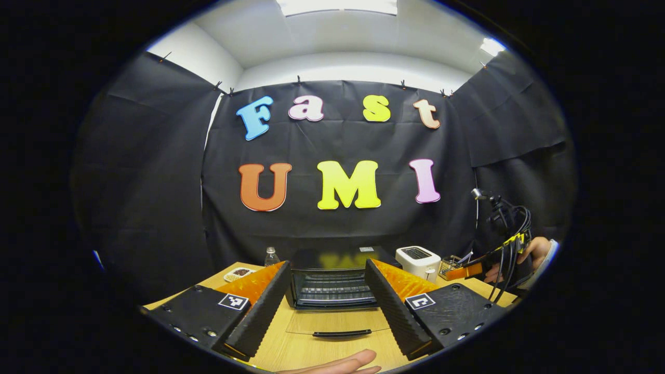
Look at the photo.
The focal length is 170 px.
> From the camera's point of view, is pixel <220, 271> more than 2000 mm away? True or false?
False.
> Please tell me the depth of pixel <290, 213> as seen from the camera. (in mm)
819 mm.
> distance camera pixel <210, 96>
(in mm)
722 mm.
> Of pixel <458, 241> and pixel <240, 275>, which is a longer way from the camera?
Pixel <458, 241>.
> depth of pixel <331, 127>
(in mm)
911 mm.
> I'd like to know the distance between pixel <210, 96> and pixel <290, 213>. (in mm)
1048 mm.
> From the camera, how far is pixel <240, 206> (mm)?
809 mm.
> In three-dimensional space, how far apart are pixel <220, 271> and pixel <240, 275> (mm)?
414 mm.
